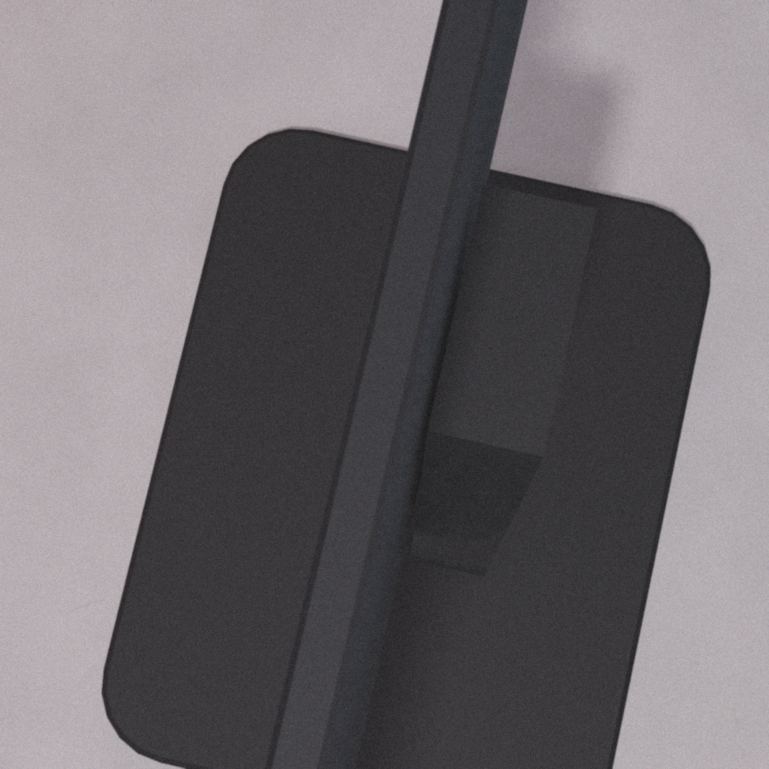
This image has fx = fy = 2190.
* **viewer distance to the spot at pixel 147,683:** 0.72 m
* **viewer distance to the spot at pixel 583,526:** 0.73 m
* **closer one (the spot at pixel 474,361, the spot at pixel 613,212):** The spot at pixel 474,361
* **the spot at pixel 508,754 camera depth:** 0.72 m
* **measured depth of the spot at pixel 682,417:** 0.74 m
